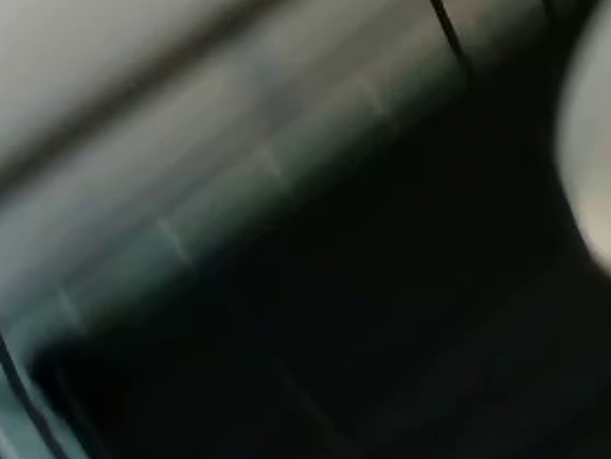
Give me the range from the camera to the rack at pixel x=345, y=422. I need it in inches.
I'd estimate 18.6 inches.

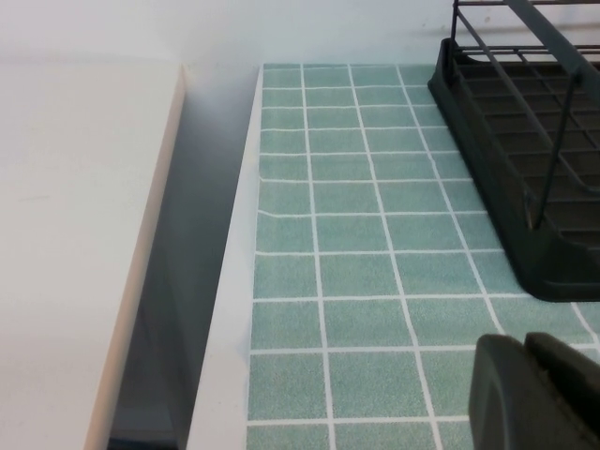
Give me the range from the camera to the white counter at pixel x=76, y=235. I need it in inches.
I'd estimate 14.4 inches.

